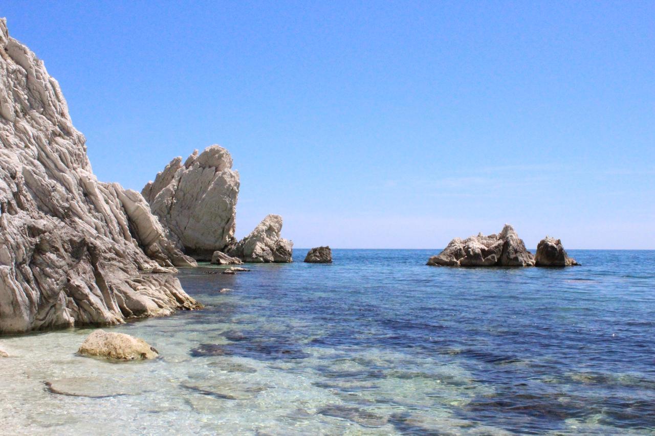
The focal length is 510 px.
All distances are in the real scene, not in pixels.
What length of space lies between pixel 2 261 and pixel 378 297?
23.9 m

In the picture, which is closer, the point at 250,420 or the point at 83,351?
the point at 250,420

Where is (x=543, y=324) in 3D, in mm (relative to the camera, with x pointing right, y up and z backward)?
(9602, -4761, -22812)

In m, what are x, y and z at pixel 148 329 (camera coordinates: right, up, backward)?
(-6.87, -4.28, -19.64)

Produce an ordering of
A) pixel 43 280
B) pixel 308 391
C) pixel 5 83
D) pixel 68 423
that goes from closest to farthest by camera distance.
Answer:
pixel 68 423
pixel 308 391
pixel 43 280
pixel 5 83

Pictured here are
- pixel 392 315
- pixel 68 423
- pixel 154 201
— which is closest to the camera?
pixel 68 423

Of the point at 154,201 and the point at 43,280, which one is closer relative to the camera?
the point at 43,280

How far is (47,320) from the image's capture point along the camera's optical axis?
58.2 feet

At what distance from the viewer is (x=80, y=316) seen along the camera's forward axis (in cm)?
1897

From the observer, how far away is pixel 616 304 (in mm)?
30703

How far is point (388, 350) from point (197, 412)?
8393 mm

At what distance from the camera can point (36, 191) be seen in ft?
77.5

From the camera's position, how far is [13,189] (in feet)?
59.0

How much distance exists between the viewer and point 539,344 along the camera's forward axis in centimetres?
1834

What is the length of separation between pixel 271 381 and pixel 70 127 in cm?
3641

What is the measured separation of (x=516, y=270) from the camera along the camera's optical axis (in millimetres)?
66438

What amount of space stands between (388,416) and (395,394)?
66.4 inches

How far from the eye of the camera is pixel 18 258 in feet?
54.5

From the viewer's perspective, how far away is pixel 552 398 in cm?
1186

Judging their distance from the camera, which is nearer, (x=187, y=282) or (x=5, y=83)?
(x=5, y=83)

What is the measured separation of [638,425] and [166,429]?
9.08 metres

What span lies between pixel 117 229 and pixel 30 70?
1386 cm

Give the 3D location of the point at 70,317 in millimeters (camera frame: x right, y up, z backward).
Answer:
(-9315, -3596, -18562)
